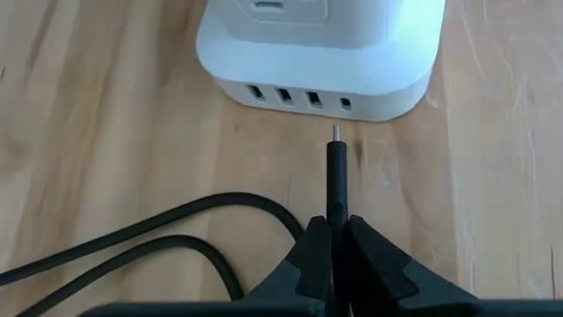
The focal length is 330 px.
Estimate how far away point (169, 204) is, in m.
0.129
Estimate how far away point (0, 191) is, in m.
0.149
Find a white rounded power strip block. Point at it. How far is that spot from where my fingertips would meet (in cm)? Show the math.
Where the fingertips would meet: at (339, 232), depth ≈ 10.9 cm
White rounded power strip block: at (318, 47), depth ≈ 10.3 cm
Forward = object depth - fingertip depth = 10.3 - 10.9 = -0.6 cm
Right of the fingertips ≈ -0.7 cm
Down from the fingertips ≈ -5.9 cm
Total distance = √(forward² + right² + down²) = √((-0.6)² + (-0.7)² + (-5.9)²) = 6.0 cm
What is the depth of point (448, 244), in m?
0.105
